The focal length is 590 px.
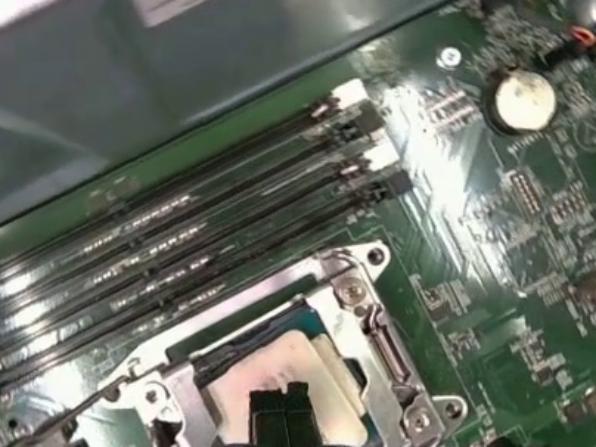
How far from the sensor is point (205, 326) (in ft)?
0.608

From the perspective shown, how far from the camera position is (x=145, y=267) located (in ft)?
0.597

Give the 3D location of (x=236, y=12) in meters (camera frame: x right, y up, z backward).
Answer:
(-0.010, 0.036, -0.098)

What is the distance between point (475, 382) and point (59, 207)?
145 millimetres

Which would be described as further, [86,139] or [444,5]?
[444,5]

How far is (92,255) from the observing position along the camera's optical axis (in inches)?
7.08

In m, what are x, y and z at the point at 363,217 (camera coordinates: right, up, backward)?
(0.021, 0.002, -0.193)

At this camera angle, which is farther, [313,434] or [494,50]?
[494,50]

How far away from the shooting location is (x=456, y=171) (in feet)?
0.645

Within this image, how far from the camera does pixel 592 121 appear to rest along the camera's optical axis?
0.203 meters

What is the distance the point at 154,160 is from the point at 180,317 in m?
0.051

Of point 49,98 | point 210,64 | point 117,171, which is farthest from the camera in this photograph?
point 117,171

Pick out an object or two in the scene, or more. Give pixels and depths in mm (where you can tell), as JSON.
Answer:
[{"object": "cover", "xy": [368, 320], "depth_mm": 189}, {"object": "thin wire locking lever", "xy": [39, 432]}, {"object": "cpu", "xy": [288, 365], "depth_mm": 183}]

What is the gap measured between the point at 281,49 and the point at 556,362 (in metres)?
0.139

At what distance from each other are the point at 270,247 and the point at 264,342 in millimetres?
30

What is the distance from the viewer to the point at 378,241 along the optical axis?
0.193m

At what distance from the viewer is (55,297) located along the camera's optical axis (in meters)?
0.179

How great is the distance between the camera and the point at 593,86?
20.2 centimetres
